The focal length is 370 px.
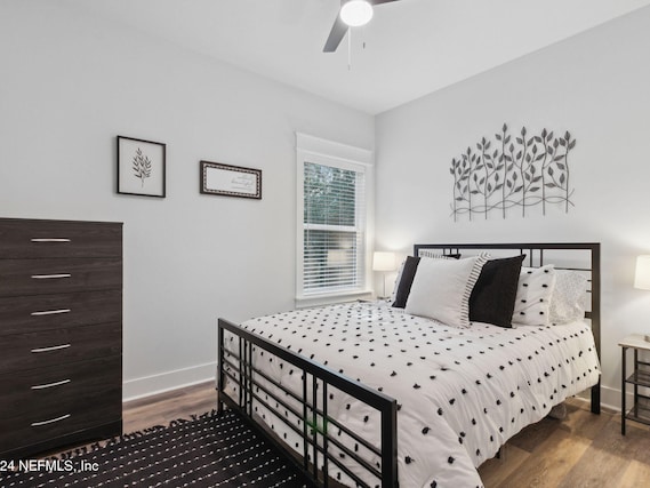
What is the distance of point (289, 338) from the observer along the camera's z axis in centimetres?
195

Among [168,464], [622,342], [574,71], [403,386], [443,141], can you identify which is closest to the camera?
[403,386]

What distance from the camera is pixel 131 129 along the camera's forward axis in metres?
2.69

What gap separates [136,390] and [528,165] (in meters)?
3.43

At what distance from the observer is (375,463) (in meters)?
1.24

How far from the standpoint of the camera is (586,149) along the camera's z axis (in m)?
2.57

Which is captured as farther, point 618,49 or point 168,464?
point 618,49

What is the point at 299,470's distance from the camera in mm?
1613

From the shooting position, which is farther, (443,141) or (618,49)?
(443,141)

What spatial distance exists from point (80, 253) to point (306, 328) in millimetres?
1284

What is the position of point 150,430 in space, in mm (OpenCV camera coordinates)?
(-1025, 1096, 2205)

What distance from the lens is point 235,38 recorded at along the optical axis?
2.75 metres

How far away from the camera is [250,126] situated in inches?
129

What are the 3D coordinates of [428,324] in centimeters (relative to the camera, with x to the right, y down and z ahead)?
(63, 48, 220)

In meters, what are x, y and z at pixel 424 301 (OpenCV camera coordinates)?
(0.65, 0.37, 2.36)

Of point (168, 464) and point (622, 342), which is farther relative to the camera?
point (622, 342)

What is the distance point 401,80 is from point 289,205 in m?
1.55

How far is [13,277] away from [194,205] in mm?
1302

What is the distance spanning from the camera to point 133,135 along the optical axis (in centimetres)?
269

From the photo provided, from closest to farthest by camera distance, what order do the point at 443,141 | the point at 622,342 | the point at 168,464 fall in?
1. the point at 168,464
2. the point at 622,342
3. the point at 443,141

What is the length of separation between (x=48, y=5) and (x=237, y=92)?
1.29 metres

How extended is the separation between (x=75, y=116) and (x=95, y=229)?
944mm

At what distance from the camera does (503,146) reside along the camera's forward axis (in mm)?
3065
